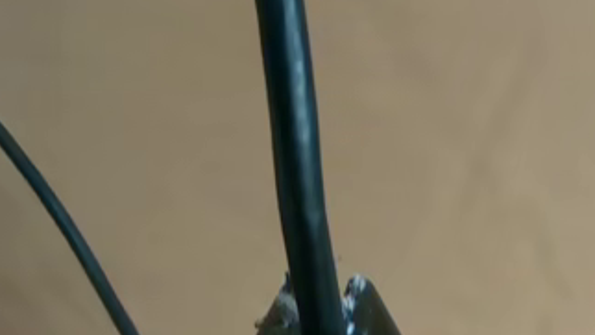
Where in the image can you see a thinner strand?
(12,147)

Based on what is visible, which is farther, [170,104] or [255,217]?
[255,217]

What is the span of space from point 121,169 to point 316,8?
0.428 ft

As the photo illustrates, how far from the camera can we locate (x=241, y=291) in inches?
13.66

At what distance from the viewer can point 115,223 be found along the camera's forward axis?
321 millimetres

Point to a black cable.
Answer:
[289, 73]

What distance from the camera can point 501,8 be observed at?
0.22m

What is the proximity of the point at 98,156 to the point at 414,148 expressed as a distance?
0.15m

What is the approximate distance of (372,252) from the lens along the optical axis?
31.5cm

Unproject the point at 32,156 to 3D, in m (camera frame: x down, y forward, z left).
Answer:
(-0.006, 0.296, 0.129)

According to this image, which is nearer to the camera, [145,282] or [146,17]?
[146,17]

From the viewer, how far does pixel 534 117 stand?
9.93 inches

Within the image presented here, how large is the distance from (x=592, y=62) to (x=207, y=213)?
0.629ft

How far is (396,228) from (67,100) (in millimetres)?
168

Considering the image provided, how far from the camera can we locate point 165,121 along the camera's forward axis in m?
0.27

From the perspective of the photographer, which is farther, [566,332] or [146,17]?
[566,332]

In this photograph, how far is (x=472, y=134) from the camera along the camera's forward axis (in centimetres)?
26.1

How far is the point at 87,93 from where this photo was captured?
0.881 feet

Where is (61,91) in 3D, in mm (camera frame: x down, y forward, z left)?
(-34, 269, 105)
